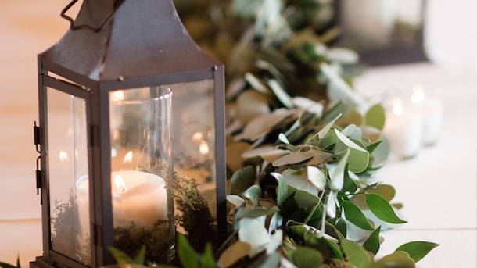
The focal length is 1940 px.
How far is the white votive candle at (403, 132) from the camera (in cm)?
223.6
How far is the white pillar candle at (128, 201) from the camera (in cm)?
163.3
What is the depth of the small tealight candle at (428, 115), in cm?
233.4
